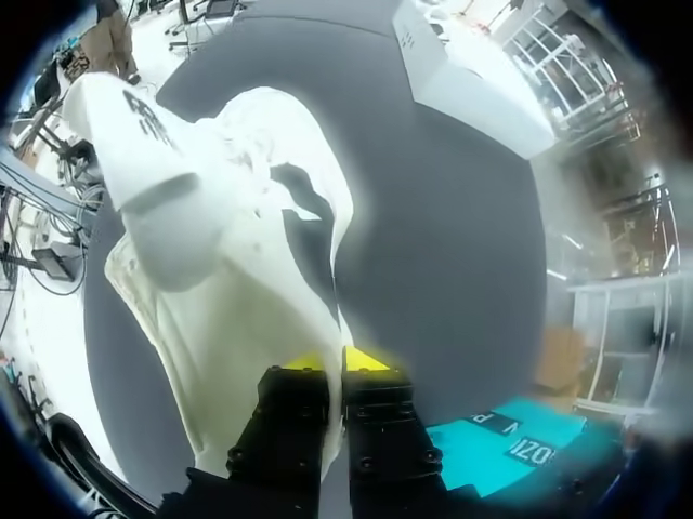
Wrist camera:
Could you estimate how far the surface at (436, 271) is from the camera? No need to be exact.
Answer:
9 inches.
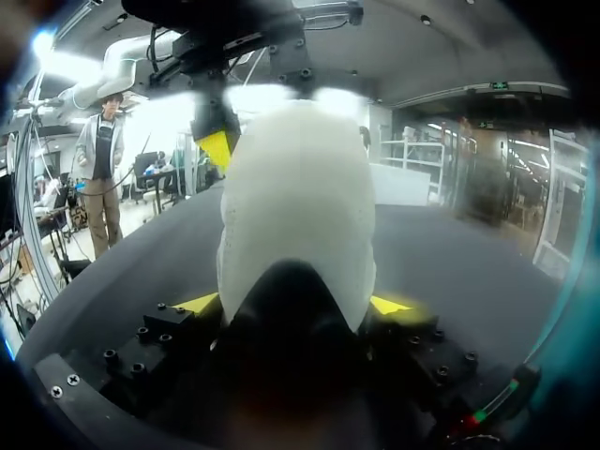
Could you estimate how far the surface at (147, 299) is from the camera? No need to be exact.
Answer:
5 inches.
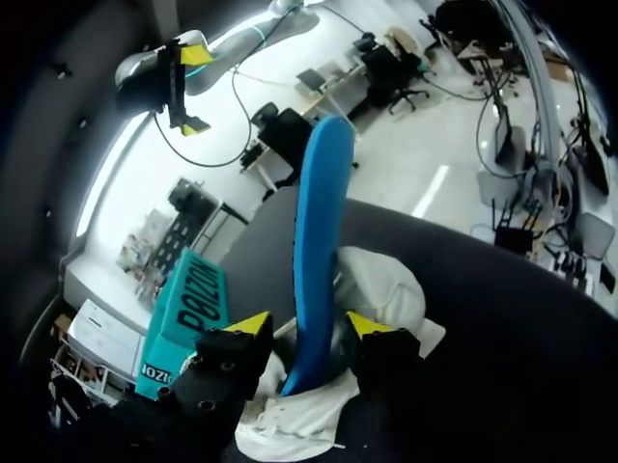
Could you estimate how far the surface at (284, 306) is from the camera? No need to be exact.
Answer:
13 inches.
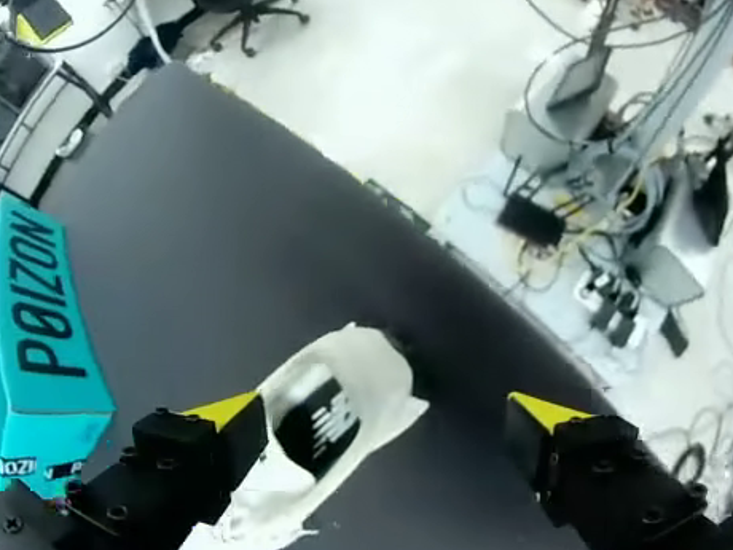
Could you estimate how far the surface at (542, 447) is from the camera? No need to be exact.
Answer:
3 inches.
